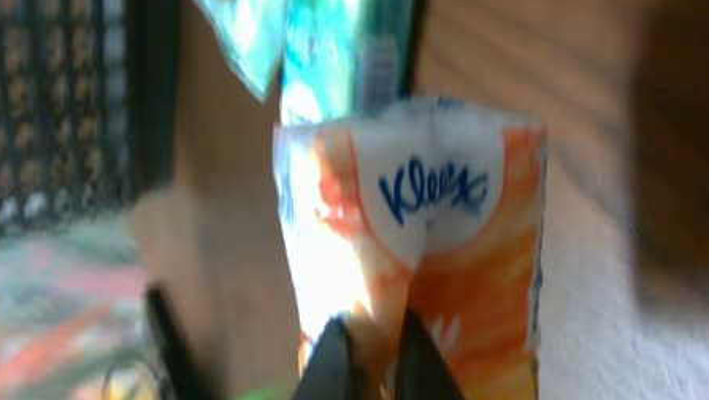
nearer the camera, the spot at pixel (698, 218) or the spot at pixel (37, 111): the spot at pixel (698, 218)
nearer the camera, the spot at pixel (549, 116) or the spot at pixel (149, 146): the spot at pixel (549, 116)
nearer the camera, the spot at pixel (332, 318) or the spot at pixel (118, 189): the spot at pixel (332, 318)
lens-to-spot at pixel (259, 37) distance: 243 millimetres
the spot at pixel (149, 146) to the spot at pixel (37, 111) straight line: 101 millimetres
